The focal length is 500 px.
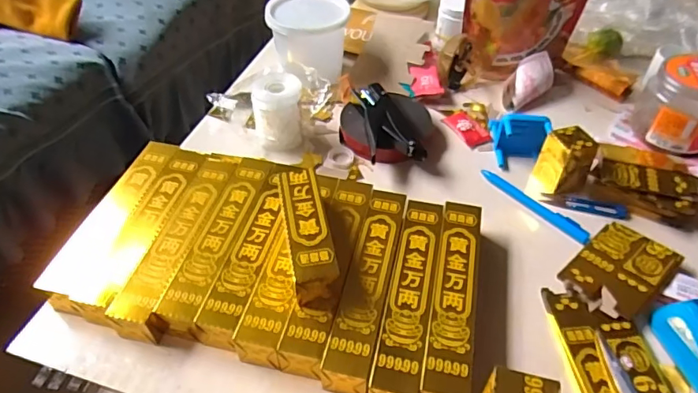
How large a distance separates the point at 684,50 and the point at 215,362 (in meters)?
0.778

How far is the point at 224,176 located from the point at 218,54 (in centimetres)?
93.8

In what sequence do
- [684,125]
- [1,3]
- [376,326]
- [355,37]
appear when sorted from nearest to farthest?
[376,326]
[684,125]
[355,37]
[1,3]

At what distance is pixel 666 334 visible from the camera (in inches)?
19.86

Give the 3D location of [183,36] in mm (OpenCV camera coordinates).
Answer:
(-426, -411, 1285)

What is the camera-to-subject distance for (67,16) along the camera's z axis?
3.656 ft

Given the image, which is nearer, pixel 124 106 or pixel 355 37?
pixel 355 37

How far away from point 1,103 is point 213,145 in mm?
511

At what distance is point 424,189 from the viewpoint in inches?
25.82

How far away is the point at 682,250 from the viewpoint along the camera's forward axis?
59.4 cm

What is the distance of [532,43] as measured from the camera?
782 millimetres

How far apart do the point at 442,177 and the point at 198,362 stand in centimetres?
37.9

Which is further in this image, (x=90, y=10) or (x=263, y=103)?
(x=90, y=10)

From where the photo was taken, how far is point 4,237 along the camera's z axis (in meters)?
0.977

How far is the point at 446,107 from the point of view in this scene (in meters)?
0.779

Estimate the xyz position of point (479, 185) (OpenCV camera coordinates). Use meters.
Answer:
(0.172, -0.014, 0.651)

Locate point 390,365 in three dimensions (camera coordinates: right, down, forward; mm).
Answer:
(37, 152, 444)

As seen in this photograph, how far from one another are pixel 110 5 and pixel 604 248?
1196mm

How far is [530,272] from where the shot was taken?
55.9 cm

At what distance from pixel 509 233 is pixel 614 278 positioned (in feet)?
0.396

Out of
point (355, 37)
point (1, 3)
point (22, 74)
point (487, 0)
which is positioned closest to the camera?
point (487, 0)

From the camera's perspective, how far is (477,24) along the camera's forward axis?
2.549ft

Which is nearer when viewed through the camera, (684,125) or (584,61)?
(684,125)
